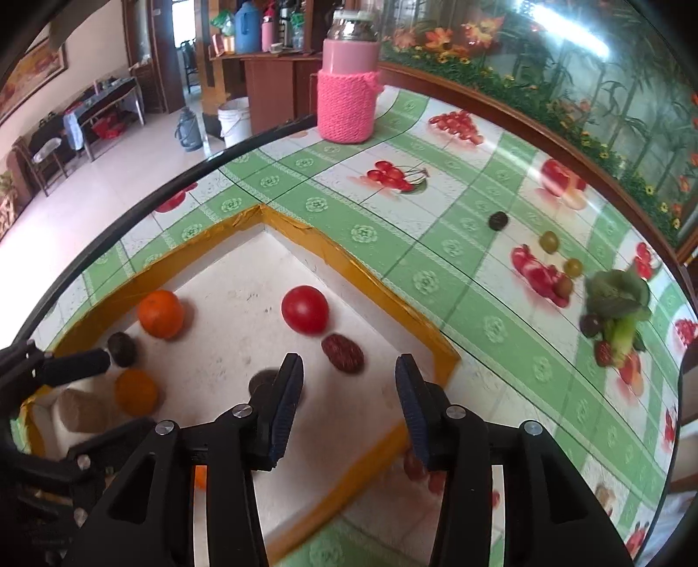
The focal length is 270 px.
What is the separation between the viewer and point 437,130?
0.351 meters

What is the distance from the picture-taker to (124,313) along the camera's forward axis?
0.151m

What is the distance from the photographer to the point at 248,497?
45mm

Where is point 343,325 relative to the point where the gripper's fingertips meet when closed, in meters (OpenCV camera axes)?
(-0.003, -0.014, 0.048)

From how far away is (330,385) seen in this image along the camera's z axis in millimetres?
156

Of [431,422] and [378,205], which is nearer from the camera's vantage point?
[431,422]

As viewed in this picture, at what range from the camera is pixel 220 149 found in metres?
1.628

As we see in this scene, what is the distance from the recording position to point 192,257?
0.586 ft

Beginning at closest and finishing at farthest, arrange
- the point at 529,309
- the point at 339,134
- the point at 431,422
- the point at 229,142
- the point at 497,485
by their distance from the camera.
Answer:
the point at 431,422 < the point at 497,485 < the point at 529,309 < the point at 339,134 < the point at 229,142

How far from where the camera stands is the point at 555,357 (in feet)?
0.574

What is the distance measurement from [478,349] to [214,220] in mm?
252

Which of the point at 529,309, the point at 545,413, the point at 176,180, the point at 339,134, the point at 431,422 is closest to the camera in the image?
the point at 431,422

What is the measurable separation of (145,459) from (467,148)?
45.4cm

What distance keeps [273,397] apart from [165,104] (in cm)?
386.9

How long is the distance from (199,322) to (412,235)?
0.188 m

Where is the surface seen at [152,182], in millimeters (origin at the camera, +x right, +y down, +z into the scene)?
(-1387, -775, 1428)

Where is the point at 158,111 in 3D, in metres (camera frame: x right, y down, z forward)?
(-2.531, -2.405, 2.307)

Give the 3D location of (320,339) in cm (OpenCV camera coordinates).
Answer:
(-1.7, 3.1, 17.1)

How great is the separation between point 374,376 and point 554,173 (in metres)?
0.378

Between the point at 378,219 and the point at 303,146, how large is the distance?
162 mm

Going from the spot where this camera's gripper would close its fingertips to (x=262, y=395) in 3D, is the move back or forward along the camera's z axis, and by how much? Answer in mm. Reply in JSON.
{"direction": "back", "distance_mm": 41}

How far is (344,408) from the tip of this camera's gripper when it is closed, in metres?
0.039

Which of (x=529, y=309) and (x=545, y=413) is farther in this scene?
(x=529, y=309)

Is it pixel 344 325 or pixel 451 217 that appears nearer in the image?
pixel 344 325

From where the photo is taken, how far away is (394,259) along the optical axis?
0.214 metres

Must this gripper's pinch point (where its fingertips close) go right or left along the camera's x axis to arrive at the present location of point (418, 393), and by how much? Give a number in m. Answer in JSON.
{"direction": "right", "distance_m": 0.024}

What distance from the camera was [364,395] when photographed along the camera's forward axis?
6.04 inches
